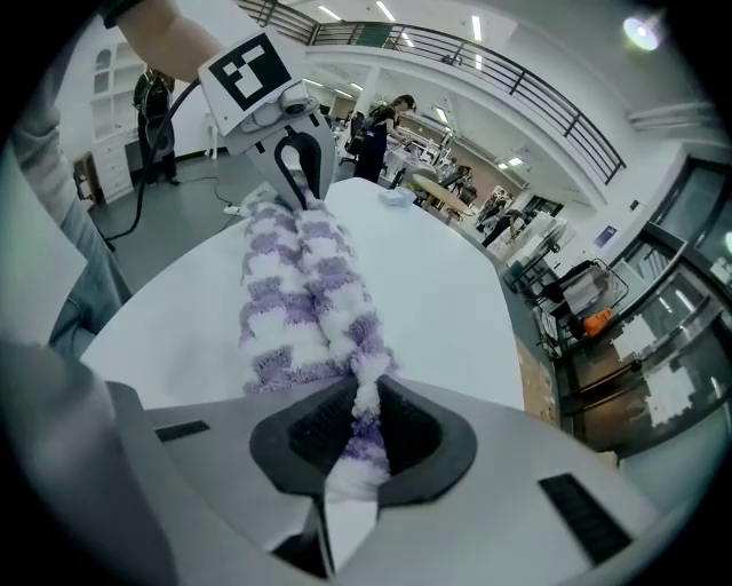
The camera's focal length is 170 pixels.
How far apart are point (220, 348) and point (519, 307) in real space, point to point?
3602 mm

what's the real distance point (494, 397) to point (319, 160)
438 mm

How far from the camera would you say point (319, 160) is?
185 mm

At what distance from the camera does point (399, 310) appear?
253 mm

